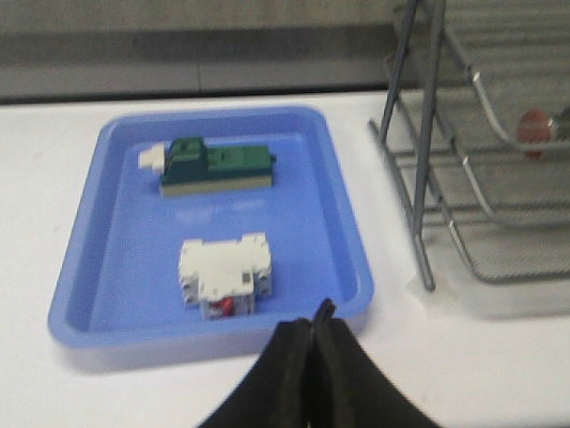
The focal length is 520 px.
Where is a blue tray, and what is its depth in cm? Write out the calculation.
Position in the image: (118, 294)
Edge pixels: (72, 234), (352, 213)
Span in pixels = √((352 - 72)² + (234 - 213)²) = 281 px
Real span ≈ 25.5 cm
Distance from the camera = focal length · real span / span in pixels = 520 · 25.5 / 281 = 47.2 cm
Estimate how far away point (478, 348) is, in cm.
42.9
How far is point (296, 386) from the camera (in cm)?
8.9
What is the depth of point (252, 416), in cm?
7.9
